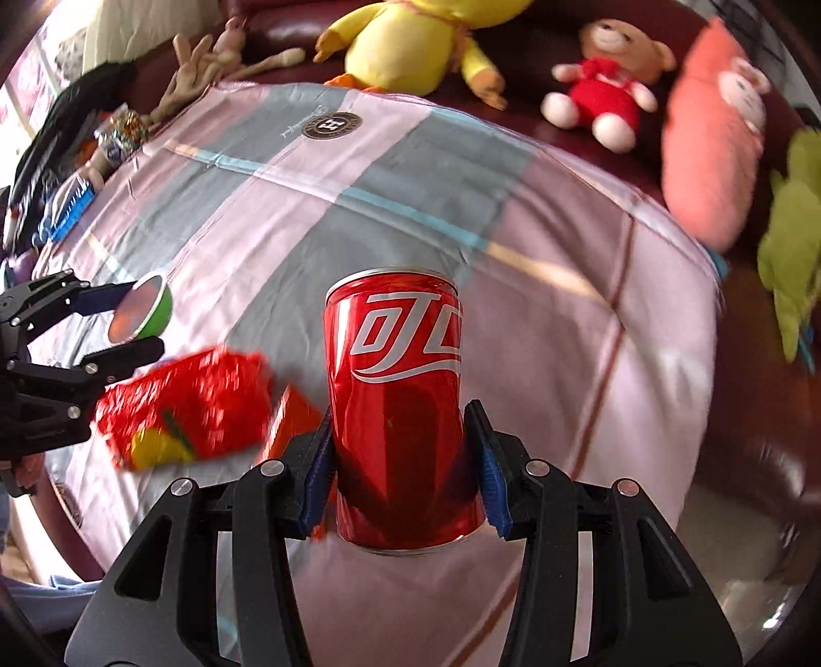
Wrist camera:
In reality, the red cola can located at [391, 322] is 40 millimetres wide.
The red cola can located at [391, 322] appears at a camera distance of 93 millimetres.
